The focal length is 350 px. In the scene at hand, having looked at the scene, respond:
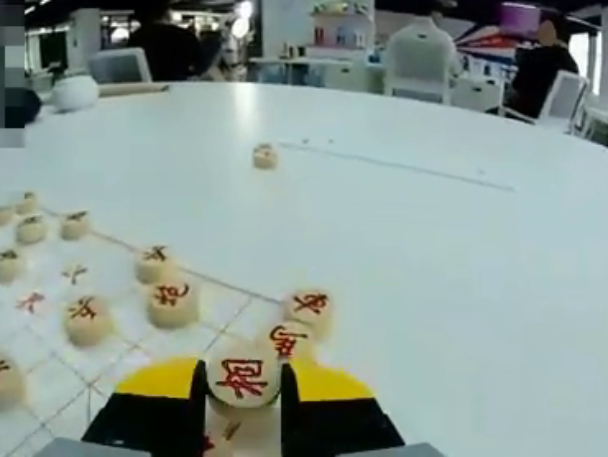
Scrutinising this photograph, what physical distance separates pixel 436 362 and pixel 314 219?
14.9 centimetres

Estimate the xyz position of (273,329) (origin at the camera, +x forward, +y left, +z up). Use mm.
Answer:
(152, 13, -46)

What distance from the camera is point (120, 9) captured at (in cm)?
397.1

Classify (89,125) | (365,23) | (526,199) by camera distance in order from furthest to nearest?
(365,23)
(89,125)
(526,199)

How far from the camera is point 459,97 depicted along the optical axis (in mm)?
2448

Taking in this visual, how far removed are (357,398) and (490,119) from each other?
2.776ft

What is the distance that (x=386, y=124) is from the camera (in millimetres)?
572

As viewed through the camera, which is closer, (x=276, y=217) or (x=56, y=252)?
(x=56, y=252)

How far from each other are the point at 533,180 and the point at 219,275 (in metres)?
0.410

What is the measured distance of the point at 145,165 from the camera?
359mm

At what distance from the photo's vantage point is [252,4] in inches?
175.18

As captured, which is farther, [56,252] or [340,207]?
[340,207]

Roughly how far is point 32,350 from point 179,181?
22.4 centimetres

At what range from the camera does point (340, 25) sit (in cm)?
340.1

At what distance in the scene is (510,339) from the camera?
16.3 cm

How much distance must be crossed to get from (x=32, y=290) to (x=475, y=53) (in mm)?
5955

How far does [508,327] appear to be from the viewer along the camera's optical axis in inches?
6.72

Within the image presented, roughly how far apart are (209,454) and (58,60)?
19.251 feet

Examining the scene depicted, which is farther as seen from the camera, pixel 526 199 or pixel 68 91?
pixel 68 91

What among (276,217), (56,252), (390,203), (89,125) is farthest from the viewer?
(89,125)

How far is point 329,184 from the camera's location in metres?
0.330

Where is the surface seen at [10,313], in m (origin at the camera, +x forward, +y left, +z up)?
(0.143, 0.165, -0.055)

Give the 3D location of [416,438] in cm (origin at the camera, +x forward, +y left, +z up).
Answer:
(11.7, -4.9, -8.5)
